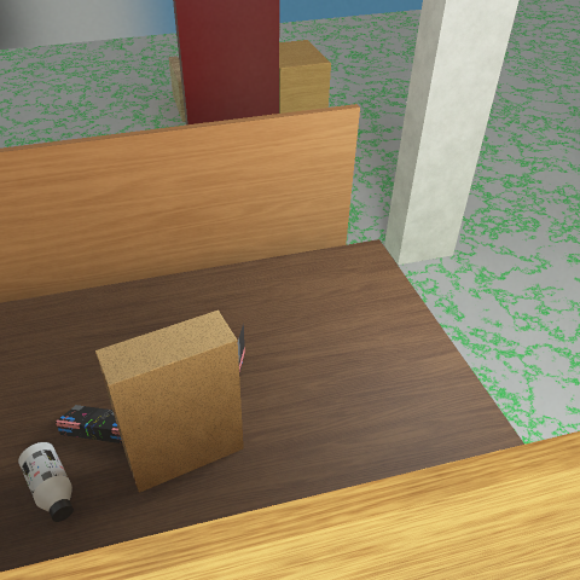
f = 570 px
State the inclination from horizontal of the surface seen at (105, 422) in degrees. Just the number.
29
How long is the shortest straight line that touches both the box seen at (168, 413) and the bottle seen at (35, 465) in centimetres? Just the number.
8.5
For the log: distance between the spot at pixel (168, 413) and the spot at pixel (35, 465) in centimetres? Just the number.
22.6
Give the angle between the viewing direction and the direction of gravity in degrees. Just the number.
49
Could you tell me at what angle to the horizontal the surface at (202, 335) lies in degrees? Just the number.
0
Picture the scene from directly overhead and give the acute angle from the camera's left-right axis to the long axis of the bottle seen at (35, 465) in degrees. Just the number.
53
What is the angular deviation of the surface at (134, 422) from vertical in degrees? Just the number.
0
